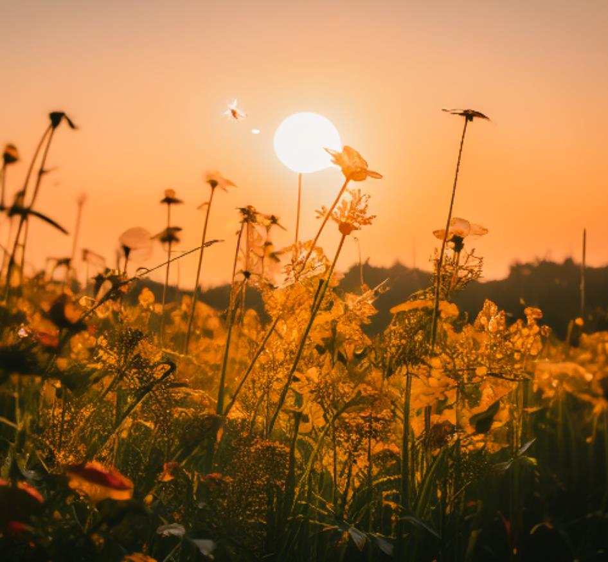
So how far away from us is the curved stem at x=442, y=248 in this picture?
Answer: 1070 mm
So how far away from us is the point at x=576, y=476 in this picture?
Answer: 1299 mm
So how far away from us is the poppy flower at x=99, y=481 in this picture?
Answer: 761 mm
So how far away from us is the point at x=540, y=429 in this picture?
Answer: 1426 mm
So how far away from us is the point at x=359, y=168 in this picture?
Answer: 1046 mm
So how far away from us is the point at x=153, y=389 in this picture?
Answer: 984 mm
